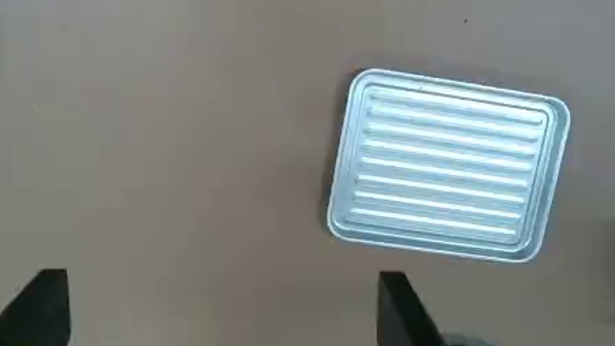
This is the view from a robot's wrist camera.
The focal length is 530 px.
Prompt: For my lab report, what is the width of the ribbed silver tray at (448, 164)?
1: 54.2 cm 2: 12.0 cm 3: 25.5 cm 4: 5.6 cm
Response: 3: 25.5 cm

